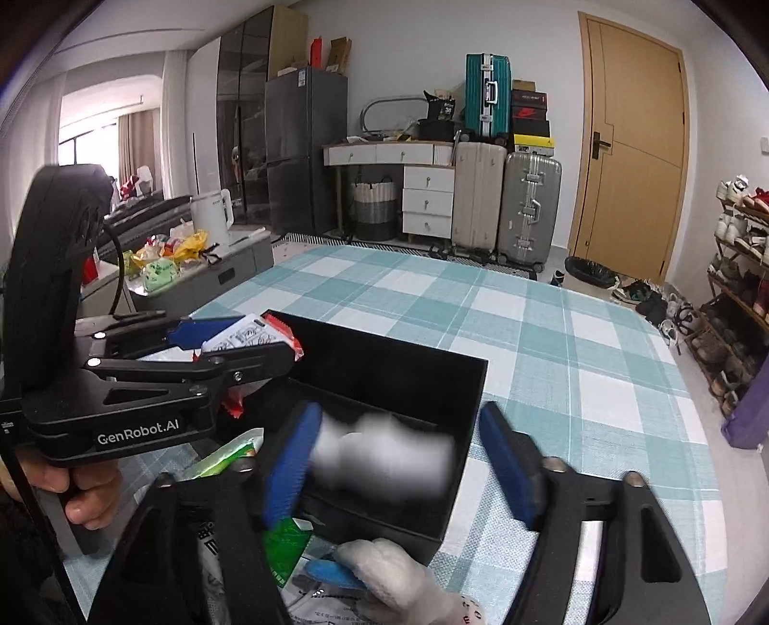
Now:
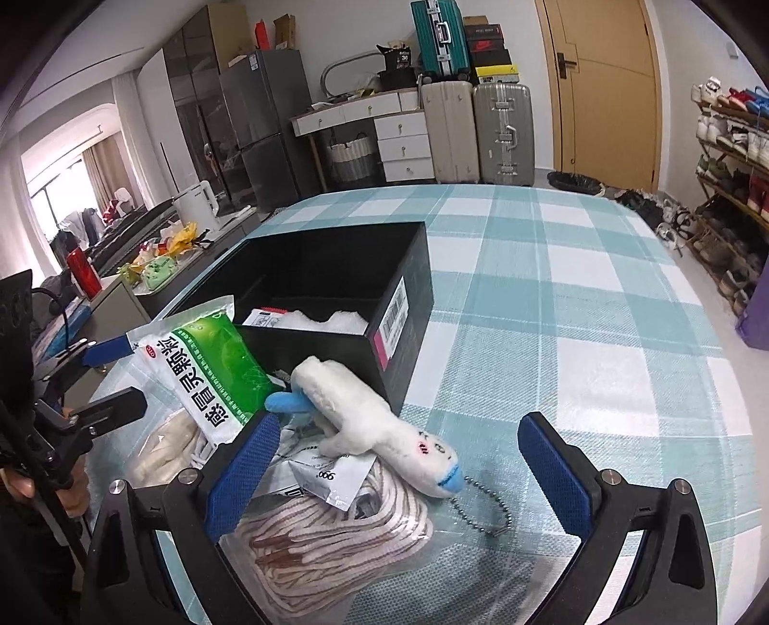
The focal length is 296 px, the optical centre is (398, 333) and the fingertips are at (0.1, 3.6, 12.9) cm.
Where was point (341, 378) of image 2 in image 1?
[404, 575]
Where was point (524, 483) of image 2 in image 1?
out of view
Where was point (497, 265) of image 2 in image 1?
[531, 391]
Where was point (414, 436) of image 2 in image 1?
[460, 612]
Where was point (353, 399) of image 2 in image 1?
[415, 594]
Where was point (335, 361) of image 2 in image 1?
[389, 543]
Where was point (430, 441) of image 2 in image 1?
[471, 610]
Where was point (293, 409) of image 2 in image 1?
[340, 583]
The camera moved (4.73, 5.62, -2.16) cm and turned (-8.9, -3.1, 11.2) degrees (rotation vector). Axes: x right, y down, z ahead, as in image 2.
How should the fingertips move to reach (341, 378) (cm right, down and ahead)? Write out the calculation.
In image 1: (404, 575)
Lens distortion: too large to triangulate
Depth by eye: about 11.8 cm
Right of the camera = (x - centre x) * depth / focal length = (341 - 398) * 11.8 / 296 = -2.3 cm
Down from the camera = (y - centre y) * depth / focal length = (378 - 333) * 11.8 / 296 = 1.8 cm
From the fingertips = (right, down, depth) - fingertips = (-2.3, 1.8, 11.8) - (0.1, 3.6, 12.9) = (-2.4, -1.8, -1.1) cm
Between the fingers? no
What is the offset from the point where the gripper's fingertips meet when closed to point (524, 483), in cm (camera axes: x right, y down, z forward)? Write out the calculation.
In image 1: out of view, so can't triangulate
Depth by eye: about 12.9 cm
Right of the camera: about 6.5 cm
Down from the camera: about 7.8 cm
From the fingertips = (right, down, depth) - fingertips = (6.5, 7.8, 12.9) - (0.1, 3.6, 12.9) = (6.4, 4.2, 0.0) cm
Between the fingers? no
